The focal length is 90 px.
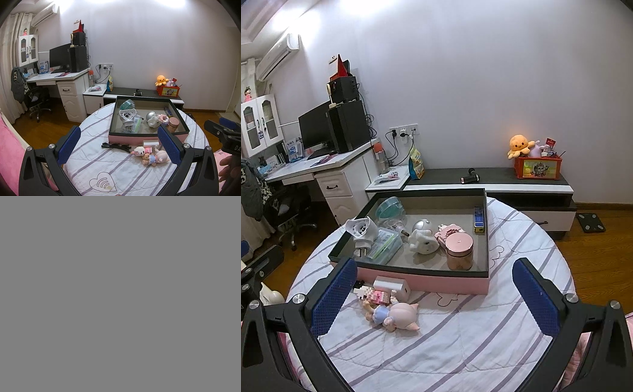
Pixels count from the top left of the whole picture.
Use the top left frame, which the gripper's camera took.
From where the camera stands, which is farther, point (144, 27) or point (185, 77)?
point (185, 77)

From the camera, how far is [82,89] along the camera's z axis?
1226 millimetres

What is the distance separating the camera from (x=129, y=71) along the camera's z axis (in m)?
1.406

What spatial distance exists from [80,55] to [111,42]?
1.625ft

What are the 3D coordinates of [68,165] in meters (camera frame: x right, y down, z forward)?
(-0.148, 0.198, 0.194)

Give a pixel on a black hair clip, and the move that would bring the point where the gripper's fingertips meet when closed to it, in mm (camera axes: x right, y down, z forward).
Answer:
[116,146], offset (-7, 111, 134)

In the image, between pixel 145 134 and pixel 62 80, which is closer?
pixel 145 134

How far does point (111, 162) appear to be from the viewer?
0.219 meters

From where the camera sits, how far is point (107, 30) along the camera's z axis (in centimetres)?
112.6

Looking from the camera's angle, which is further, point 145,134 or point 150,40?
point 150,40

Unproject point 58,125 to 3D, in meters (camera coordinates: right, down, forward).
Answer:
(-0.968, 0.423, 1.235)

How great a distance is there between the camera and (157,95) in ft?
4.235

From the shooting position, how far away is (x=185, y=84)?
1338mm

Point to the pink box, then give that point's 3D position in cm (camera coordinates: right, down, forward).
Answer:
[148, 138], at (9.2, 11.8, 25.4)

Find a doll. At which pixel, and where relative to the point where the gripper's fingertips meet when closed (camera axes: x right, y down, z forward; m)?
(155, 157), offset (0.105, 0.131, 0.080)

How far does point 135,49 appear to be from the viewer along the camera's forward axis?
4.036 feet

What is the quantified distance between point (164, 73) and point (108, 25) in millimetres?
1174

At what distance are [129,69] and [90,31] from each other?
0.912 meters

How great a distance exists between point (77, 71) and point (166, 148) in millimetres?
1316

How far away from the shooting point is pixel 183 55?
3.692 ft
